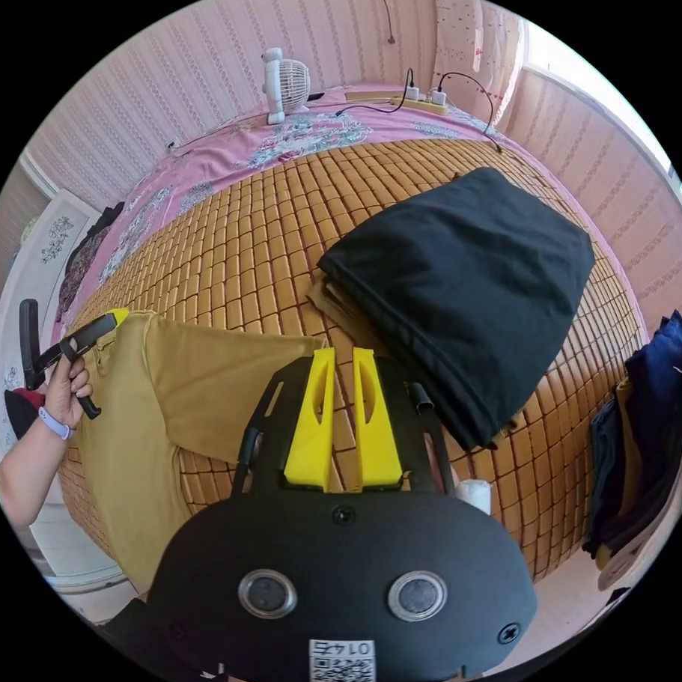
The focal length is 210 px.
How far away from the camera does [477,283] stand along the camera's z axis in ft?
0.497

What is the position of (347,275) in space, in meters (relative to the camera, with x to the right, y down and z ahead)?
(0.006, -0.061, 0.188)

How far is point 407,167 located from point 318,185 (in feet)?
0.487

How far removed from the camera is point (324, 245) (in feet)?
0.769

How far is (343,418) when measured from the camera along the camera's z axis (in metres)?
0.172

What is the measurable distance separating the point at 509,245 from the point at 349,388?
21.0cm

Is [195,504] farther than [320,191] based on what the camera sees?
No

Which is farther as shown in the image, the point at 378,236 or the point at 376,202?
the point at 376,202

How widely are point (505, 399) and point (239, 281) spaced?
29.5 centimetres

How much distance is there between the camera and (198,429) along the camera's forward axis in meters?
0.187

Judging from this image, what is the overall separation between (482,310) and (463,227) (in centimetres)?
8.9

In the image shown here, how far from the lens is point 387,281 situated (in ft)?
0.559

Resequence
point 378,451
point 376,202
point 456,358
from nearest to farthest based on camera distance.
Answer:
1. point 378,451
2. point 456,358
3. point 376,202

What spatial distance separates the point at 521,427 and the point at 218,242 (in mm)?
442

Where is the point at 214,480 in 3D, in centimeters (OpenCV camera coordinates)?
(-13.4, 14.4, 16.7)

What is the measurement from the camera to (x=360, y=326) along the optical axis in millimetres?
190

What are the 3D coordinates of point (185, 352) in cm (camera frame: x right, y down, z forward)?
(-19.4, 1.3, 21.9)

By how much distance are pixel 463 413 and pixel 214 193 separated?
1.761 ft

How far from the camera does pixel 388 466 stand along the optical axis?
0.058 m

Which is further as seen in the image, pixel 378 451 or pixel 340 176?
pixel 340 176

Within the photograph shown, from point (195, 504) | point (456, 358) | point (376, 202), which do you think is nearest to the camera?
point (456, 358)

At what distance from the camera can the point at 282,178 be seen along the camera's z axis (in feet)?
0.980

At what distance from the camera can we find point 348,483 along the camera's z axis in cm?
15.4
